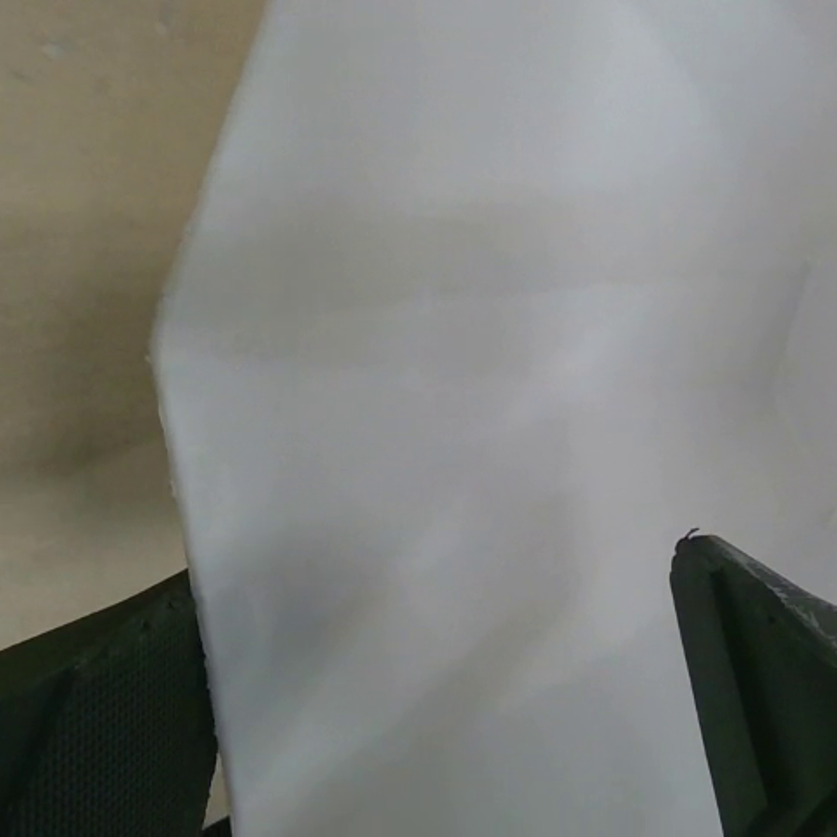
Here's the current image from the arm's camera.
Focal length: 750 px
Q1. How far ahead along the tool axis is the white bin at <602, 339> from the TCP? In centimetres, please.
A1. About 9.8 cm, forward only.

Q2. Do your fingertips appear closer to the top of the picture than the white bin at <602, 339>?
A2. No.

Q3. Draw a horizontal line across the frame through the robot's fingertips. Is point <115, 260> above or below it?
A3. In the frame, point <115, 260> is above the robot's fingertips.

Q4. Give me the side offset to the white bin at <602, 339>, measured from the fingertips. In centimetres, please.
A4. Close to 3.4 cm right.

